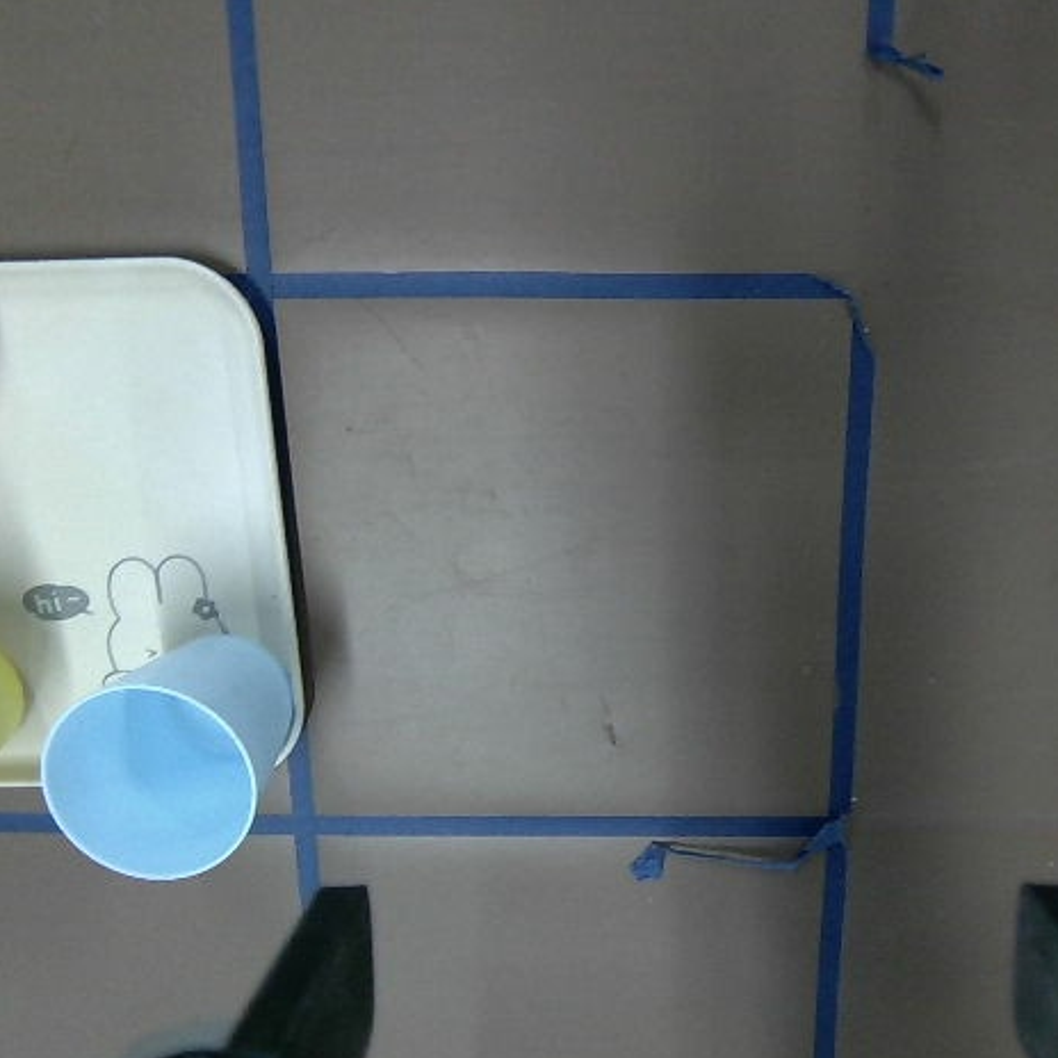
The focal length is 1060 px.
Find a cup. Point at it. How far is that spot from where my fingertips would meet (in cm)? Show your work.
Where the fingertips would meet: at (703, 906), depth ~ 16.0 cm
Cup: at (156, 767), depth ~ 42.9 cm
Forward = object depth - fingertip depth = 42.9 - 16.0 = 26.9 cm
Right of the fingertips ~ -20.1 cm
Down from the fingertips ~ 4.0 cm
Total distance = sqrt(forward**2 + right**2 + down**2) = sqrt(26.9**2 + (-20.1)**2 + 4.0**2) = 33.8 cm
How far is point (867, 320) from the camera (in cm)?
42.3
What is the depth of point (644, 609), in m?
0.45
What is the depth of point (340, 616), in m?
0.45
